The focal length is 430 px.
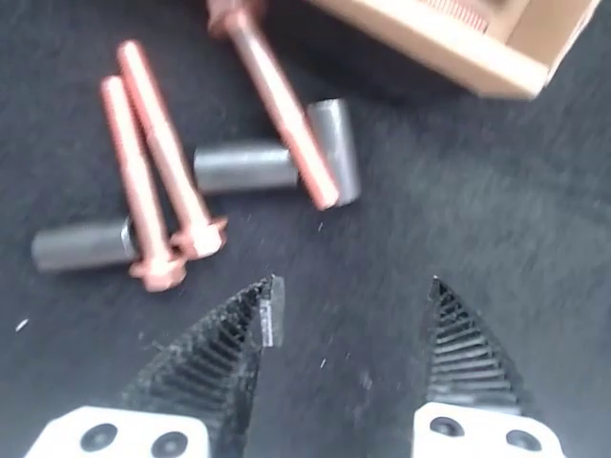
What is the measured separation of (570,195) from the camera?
166 millimetres

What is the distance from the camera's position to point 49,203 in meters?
0.17

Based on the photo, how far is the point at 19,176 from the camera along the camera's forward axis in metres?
0.17

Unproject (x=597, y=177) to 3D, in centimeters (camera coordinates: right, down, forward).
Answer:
(11.0, -1.6, 16.2)

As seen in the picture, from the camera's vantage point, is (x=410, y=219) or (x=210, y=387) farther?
(x=410, y=219)

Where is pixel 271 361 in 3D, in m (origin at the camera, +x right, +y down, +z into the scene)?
(-0.013, 0.062, 0.195)

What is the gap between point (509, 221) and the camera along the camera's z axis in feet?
0.56

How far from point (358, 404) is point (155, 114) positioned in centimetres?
15.1

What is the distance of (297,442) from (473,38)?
183mm

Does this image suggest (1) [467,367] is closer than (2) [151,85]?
Yes

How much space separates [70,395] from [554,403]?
0.721ft

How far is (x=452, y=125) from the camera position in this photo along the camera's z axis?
6.49 inches

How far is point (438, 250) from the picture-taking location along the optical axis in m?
0.18

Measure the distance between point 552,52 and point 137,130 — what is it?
0.453 feet

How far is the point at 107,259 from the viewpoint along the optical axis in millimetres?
169

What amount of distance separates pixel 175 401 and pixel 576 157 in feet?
0.52

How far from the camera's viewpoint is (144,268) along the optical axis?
16.8cm

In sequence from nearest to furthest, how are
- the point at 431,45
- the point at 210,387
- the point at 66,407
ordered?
1. the point at 210,387
2. the point at 431,45
3. the point at 66,407

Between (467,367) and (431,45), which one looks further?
(431,45)

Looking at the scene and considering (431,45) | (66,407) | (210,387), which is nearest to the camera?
(210,387)

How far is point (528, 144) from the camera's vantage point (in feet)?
0.54

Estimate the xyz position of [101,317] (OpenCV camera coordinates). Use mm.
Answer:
(-86, 41, 187)

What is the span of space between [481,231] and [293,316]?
0.09 metres
